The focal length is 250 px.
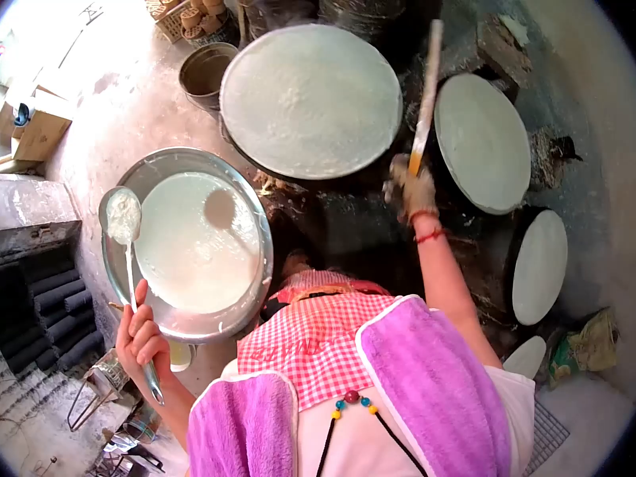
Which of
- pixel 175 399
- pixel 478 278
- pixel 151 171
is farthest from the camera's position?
pixel 478 278

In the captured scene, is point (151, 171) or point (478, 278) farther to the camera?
point (478, 278)

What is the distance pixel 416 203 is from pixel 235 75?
17.80 inches

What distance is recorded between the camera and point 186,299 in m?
0.70

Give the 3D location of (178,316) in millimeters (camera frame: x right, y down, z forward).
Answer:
(-467, 267, 695)

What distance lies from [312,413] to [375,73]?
596 millimetres

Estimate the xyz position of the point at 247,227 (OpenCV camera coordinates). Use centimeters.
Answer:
(-20.6, -3.3, 69.4)

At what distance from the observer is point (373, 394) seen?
193mm

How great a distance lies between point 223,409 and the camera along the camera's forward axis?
17.7cm

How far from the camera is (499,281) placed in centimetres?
63.2

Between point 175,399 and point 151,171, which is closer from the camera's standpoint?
point 175,399

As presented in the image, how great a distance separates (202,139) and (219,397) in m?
1.35

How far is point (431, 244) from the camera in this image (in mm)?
387

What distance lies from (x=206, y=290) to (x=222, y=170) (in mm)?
378

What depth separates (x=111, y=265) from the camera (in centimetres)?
55.8

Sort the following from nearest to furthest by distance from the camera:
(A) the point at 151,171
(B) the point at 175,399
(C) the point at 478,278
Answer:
1. (B) the point at 175,399
2. (A) the point at 151,171
3. (C) the point at 478,278

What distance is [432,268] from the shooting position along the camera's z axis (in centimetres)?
38.2

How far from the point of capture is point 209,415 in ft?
0.57

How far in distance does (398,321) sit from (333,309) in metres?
0.10

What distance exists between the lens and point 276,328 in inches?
12.01

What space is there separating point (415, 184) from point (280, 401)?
1.282 ft

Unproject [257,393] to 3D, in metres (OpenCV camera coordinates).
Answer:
(-0.057, 0.150, 0.197)
